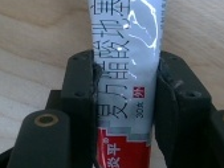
<question>Is the gap between the camera and the tube near x=127, y=13 smaller than 10 centimeters? Reply YES or NO.</question>
<answer>YES</answer>
<question>Quick one: the point at x=72, y=46 or the point at x=104, y=73, which is farther out from the camera? Reply in plain English.</question>
<answer>Given the point at x=104, y=73 and the point at x=72, y=46, the farther one from the lens is the point at x=72, y=46.</answer>
<question>I'd like the distance from the camera to the point at x=53, y=63. Measure in cm. Reply in plain English.</question>
<answer>As far as I can tell, the point at x=53, y=63 is 11.6 centimeters from the camera.</answer>
<question>distance between the point at x=132, y=143 and the tube near x=127, y=13 in cm? Reply in plain English.</question>
<answer>Measured point to point, the point at x=132, y=143 and the tube near x=127, y=13 are 3.5 centimeters apart.</answer>
